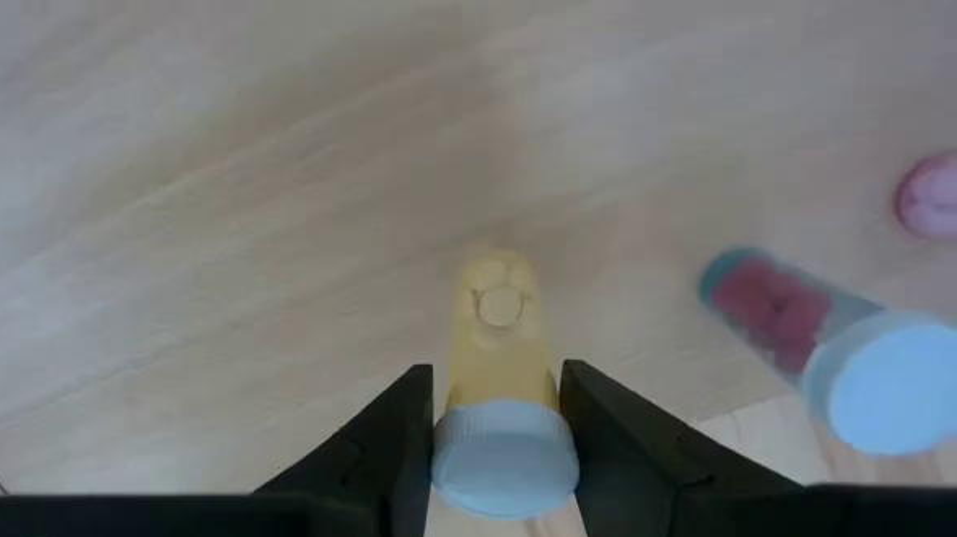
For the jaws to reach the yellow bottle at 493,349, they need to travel 0.0 inches left, 0.4 inches up and 0.1 inches back.
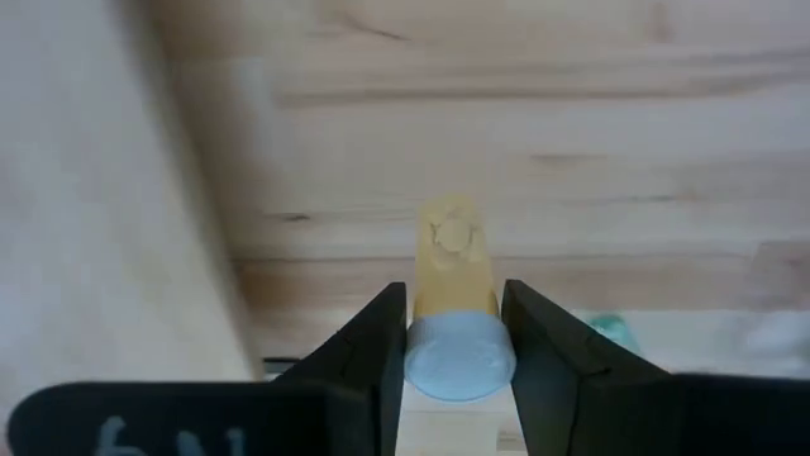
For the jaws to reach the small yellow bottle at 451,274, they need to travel 0.0 inches left, 0.3 inches up and 0.0 inches back.
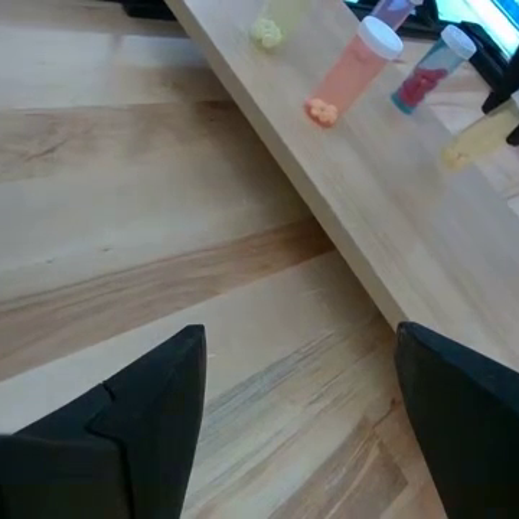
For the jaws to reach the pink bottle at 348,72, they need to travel 1.6 inches right, 2.7 inches up and 7.7 inches forward.
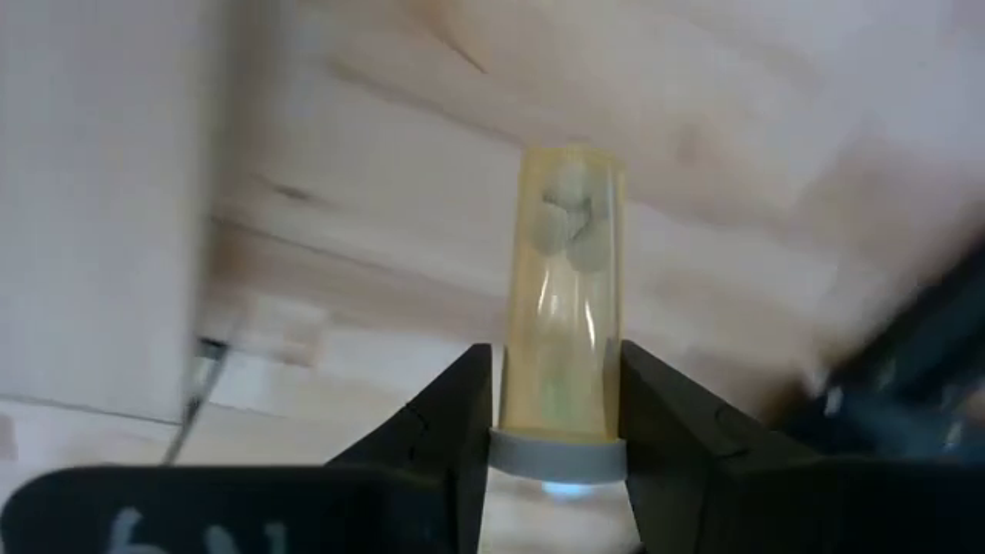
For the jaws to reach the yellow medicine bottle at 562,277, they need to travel 0.0 inches right, 0.9 inches up and 0.3 inches back.
